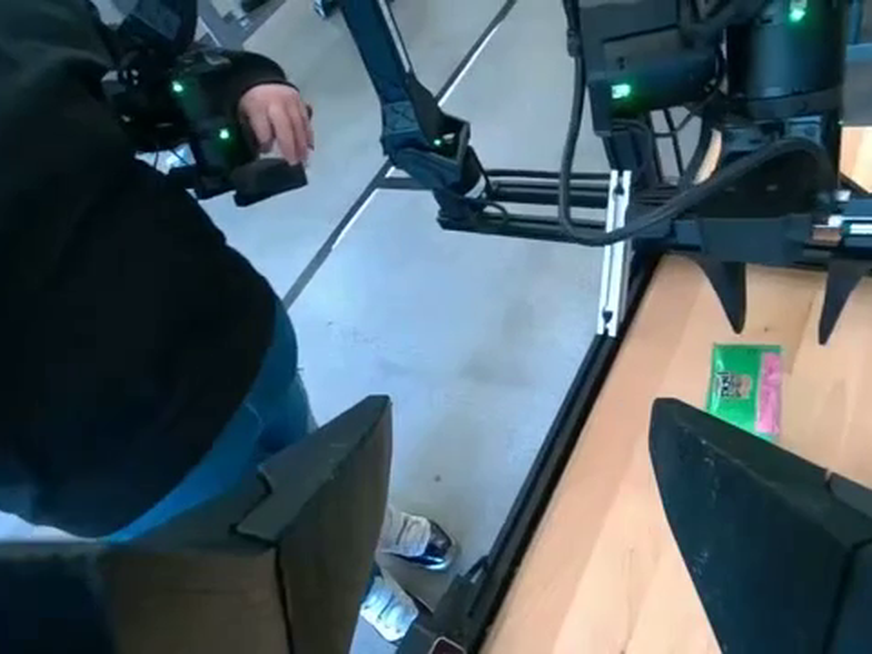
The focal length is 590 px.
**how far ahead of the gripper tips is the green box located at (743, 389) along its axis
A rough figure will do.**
Roughly 22 cm.

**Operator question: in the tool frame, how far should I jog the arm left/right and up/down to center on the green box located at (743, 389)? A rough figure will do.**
15 cm right; 10 cm down.

